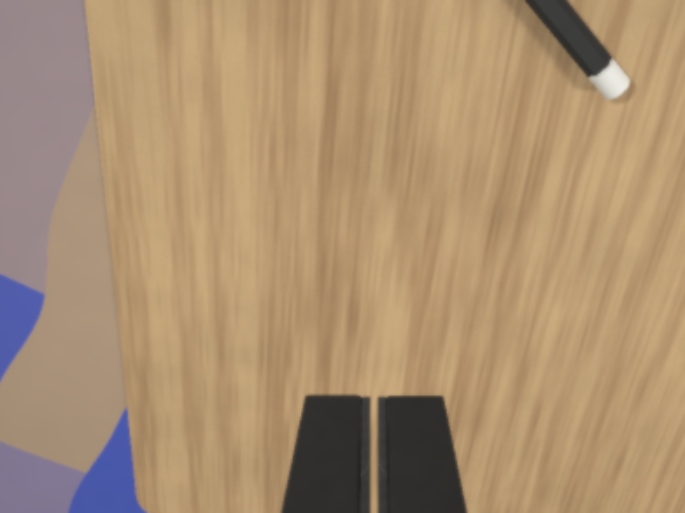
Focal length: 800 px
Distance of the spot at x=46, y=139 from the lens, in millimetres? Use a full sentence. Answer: The z-distance from the camera to the spot at x=46, y=139 is 339 mm.
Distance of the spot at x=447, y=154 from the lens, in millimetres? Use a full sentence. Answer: The z-distance from the camera to the spot at x=447, y=154 is 332 mm.
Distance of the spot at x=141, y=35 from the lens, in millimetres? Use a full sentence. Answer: The z-distance from the camera to the spot at x=141, y=35 is 314 mm.
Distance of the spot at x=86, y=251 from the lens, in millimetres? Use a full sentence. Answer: The z-distance from the camera to the spot at x=86, y=251 is 365 mm.
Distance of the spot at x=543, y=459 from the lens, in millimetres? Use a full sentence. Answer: The z-distance from the camera to the spot at x=543, y=459 is 416 mm.
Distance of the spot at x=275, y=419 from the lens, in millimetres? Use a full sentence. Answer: The z-distance from the camera to the spot at x=275, y=419 is 411 mm.
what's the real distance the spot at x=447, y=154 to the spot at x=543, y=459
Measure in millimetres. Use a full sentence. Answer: The distance from the spot at x=447, y=154 to the spot at x=543, y=459 is 183 mm.
